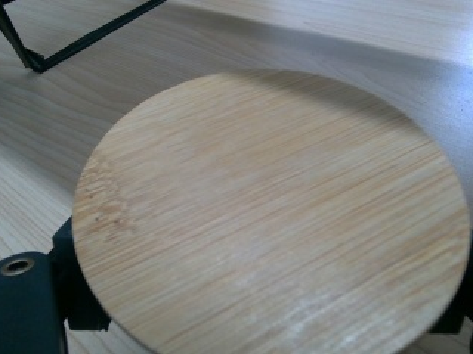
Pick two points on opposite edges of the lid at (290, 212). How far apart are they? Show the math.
Actual span ≈ 6.0 cm
Edge pixels: (74, 212), (467, 212)
Span in the image = 467 - 74 = 393 px
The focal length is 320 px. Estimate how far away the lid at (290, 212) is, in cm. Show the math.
Distance from the camera = focal length · actual span / span in the image = 320 · 6.0 / 393 = 4.9 cm
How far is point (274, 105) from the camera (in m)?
0.064
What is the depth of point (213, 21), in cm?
29.1
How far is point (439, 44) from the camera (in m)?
0.239
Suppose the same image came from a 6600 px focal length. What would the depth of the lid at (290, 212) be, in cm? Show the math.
Distance from the camera = focal length · actual span / span in the image = 6600 · 6.0 / 393 = 100.8 cm
